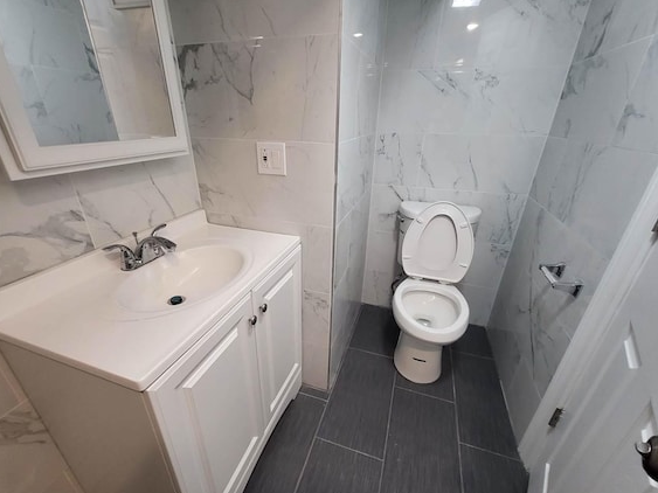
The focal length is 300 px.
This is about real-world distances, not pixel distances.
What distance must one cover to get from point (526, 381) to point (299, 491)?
1072 mm

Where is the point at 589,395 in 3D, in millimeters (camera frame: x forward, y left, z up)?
(886, -767, -441)

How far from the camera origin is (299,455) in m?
1.24

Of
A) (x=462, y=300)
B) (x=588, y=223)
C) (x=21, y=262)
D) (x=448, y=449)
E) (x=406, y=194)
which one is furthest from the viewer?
(x=406, y=194)

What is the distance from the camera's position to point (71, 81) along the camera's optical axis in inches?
32.4

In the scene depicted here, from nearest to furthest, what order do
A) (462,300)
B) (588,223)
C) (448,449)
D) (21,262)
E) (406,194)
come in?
(21,262), (588,223), (448,449), (462,300), (406,194)

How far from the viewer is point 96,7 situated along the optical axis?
34.2 inches

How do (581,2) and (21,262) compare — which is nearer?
(21,262)

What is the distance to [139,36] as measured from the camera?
3.17ft

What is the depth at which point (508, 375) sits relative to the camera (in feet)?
5.04

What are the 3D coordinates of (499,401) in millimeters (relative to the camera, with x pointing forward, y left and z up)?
(1516, -866, -791)

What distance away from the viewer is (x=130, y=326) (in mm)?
690

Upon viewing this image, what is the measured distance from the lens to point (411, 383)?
160 cm

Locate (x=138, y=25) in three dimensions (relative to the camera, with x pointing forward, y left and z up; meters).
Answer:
(0.96, 0.60, 0.69)

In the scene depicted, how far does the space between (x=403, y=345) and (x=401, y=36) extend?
1.63m

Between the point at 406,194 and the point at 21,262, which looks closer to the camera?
the point at 21,262

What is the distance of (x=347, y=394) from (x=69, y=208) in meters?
1.39

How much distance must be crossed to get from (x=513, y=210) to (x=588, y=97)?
0.62 m

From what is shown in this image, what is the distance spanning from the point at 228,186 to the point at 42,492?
3.80 ft

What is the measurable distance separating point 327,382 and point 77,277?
1.16m

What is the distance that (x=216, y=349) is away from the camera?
781 millimetres

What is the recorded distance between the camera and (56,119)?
77cm
